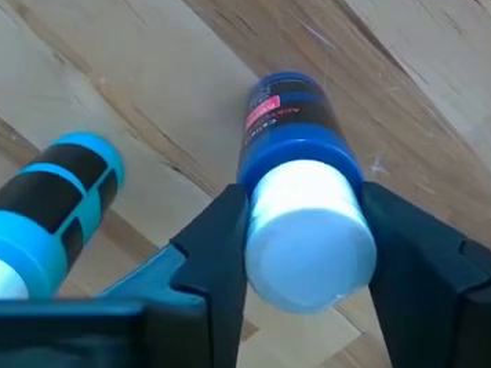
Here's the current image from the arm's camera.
Q: which direction should the gripper slide sideways so it gets closer to the light blue bottle near [43, 212]?
A: left
Q: In image coordinates, must the light blue bottle near [43, 212] move up or down to reach the dark blue paint bottle near [286, 130]?
A: up
Q: To reach the dark blue paint bottle near [286, 130], which way would the light blue bottle near [43, 212] need to slide across the image, right or left?
A: right
